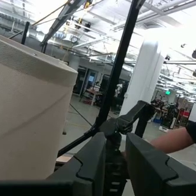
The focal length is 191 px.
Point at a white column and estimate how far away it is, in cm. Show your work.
Location: (147, 76)
Edges: (131, 75), (156, 82)
Size in pixels = √((156 − 131)² + (82 − 75)²) = 26 px
Physical size ≈ 48.1 cm
Distance from the camera = focal length × physical size / size in pixels = 191 × 48.1 / 26 = 353.4 cm
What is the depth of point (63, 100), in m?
0.201
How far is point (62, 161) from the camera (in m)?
0.902
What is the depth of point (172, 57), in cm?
462.8
